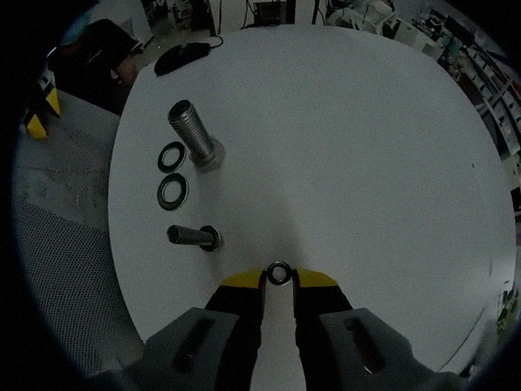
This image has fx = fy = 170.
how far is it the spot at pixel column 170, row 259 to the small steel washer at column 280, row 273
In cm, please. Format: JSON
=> {"estimate_cm": 9.5}
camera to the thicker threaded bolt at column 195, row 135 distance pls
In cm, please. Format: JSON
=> {"estimate_cm": 10.3}
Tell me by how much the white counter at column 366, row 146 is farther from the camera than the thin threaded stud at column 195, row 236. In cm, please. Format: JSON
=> {"estimate_cm": 6.5}
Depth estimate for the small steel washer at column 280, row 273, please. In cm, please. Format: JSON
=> {"estimate_cm": 11.8}
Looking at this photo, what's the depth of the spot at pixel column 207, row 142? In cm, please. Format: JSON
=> {"estimate_cm": 11.9}
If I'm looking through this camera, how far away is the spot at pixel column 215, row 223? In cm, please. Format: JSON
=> {"estimate_cm": 13.3}
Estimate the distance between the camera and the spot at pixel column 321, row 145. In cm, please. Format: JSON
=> {"estimate_cm": 15.1}
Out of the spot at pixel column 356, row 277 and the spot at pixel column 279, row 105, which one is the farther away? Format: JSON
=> {"estimate": "spot at pixel column 279, row 105"}
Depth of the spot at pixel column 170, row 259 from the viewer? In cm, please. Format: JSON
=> {"estimate_cm": 12.5}
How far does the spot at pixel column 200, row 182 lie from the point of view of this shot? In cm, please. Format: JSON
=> {"estimate_cm": 14.3}
